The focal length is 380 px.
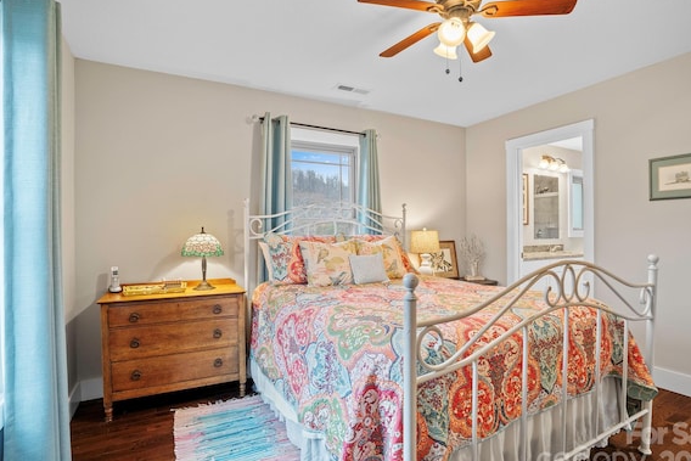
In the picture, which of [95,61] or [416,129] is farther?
[416,129]

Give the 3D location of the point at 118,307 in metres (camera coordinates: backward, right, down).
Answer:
(-2.61, -1.50, 0.51)

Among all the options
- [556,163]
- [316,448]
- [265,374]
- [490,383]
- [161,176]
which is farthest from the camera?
[556,163]

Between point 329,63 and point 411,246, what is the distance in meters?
2.02

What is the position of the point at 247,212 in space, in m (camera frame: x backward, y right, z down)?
(-3.36, -0.84, -0.16)

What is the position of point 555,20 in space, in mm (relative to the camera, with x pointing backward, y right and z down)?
(-2336, 1304, -1305)

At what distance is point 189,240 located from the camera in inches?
118

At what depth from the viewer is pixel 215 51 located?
113 inches

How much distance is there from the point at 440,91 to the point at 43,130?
3034 millimetres

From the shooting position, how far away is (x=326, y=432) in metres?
1.60

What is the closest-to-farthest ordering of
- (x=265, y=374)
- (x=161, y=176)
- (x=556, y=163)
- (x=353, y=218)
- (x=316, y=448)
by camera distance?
(x=316, y=448) < (x=265, y=374) < (x=161, y=176) < (x=353, y=218) < (x=556, y=163)

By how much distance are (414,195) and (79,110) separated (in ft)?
10.5

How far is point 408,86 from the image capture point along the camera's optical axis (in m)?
3.47

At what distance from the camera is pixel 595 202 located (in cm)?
338

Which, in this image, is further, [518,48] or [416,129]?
[416,129]

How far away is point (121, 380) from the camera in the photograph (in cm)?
262

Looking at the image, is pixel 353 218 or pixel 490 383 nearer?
pixel 490 383

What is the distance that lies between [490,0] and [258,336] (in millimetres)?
2690

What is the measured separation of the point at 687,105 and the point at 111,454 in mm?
4502

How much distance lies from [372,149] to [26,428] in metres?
3.29

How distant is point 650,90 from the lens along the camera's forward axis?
2984 millimetres

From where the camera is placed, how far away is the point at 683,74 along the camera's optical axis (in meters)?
2.79

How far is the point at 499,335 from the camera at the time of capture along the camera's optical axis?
5.25 feet
